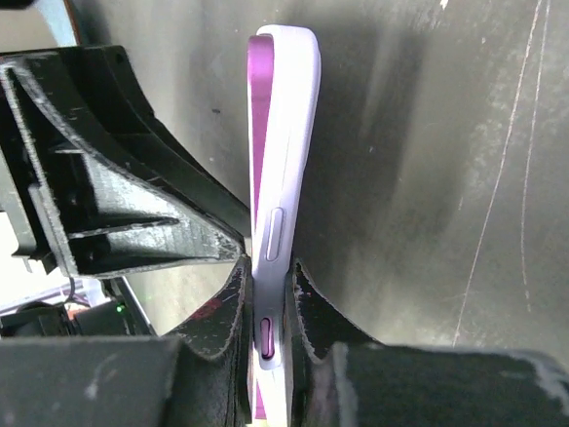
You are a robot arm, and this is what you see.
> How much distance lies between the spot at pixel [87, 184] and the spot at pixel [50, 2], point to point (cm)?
29.6cm
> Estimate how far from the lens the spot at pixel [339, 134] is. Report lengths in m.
0.148m
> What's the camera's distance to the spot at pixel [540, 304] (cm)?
10.5cm
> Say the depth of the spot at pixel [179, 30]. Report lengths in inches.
8.9in
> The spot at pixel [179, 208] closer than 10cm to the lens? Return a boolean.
false
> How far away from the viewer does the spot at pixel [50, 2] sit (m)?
0.358m
